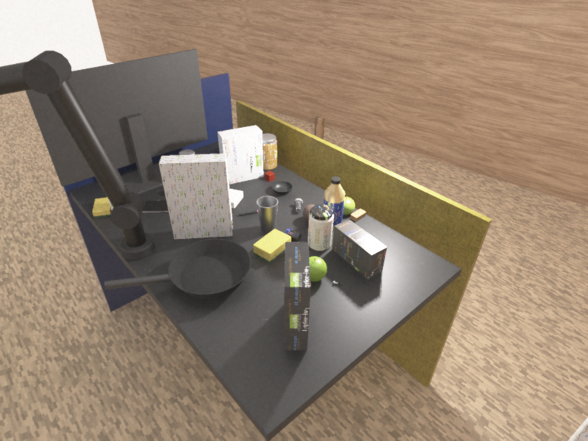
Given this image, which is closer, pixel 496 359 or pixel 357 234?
pixel 357 234

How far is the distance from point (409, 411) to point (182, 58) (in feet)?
5.336

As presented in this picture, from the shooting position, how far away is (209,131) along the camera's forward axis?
189.9 centimetres

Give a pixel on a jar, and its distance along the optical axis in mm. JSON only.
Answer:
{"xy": [269, 151], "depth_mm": 1683}

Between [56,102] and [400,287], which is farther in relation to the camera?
[400,287]

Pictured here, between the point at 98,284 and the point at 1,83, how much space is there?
141.7 cm

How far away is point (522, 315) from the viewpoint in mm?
2014

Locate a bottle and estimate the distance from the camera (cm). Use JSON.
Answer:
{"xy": [335, 200], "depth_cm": 133.9}

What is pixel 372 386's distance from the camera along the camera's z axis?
1.695 meters

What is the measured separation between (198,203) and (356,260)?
0.522m

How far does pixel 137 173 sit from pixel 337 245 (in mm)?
925

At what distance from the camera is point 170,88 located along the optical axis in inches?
60.85

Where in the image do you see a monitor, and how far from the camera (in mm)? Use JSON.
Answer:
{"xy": [129, 116], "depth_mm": 1475}

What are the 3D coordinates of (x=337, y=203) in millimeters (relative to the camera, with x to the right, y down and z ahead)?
(145, -57, 1347)

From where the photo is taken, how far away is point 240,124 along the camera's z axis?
78.40 inches

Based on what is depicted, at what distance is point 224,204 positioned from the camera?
50.92 inches

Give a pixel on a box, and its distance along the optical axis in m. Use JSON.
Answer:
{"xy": [296, 295], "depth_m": 0.893}

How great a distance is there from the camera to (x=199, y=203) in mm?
1280

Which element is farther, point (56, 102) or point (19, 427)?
point (19, 427)

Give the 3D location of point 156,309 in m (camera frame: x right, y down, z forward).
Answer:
(-0.679, 0.442, 2.010)

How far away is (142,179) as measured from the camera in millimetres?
1611
